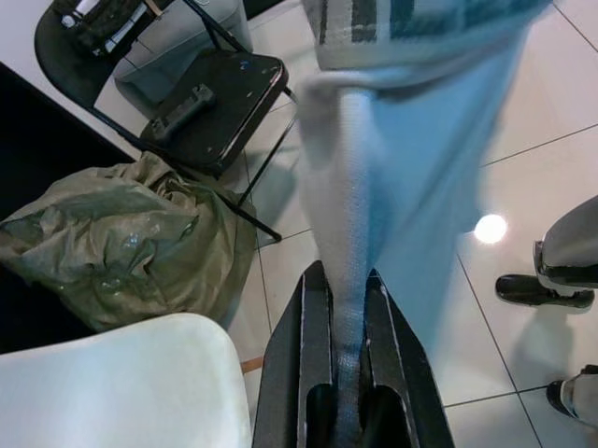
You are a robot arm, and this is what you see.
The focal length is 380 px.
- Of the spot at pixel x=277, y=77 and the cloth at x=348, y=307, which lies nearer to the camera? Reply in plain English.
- That would be the cloth at x=348, y=307.
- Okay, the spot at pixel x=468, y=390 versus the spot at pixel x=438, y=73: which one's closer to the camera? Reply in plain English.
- The spot at pixel x=438, y=73 is closer.
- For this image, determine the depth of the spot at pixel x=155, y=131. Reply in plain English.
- It's roughly 1027 millimetres from the lens.
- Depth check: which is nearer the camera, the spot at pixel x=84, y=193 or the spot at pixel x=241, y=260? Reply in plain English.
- That's the spot at pixel x=84, y=193.
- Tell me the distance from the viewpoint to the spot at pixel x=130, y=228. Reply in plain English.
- 877 millimetres or so.
